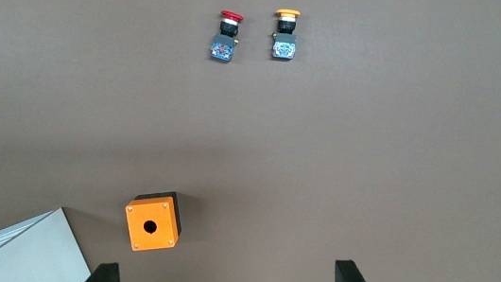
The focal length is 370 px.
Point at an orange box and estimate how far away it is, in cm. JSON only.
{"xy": [153, 219], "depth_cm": 59.9}
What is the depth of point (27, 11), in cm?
61.3
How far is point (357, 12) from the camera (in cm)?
61.3
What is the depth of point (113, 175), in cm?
65.3
